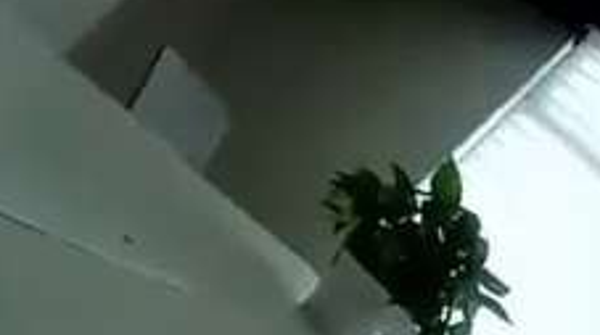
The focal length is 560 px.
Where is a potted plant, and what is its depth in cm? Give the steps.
Position in the image: (421, 246)
Edge pixels: (397, 166), (411, 324)
Apparent span = √((411 - 397)² + (324 - 166)²) = 159 px
Physical span ≈ 25.7 cm
Depth = focal length × physical span / apparent span = 560 × 25.7 / 159 = 90.5 cm
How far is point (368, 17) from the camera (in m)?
2.792
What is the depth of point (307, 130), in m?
2.685
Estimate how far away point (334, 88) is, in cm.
271.4
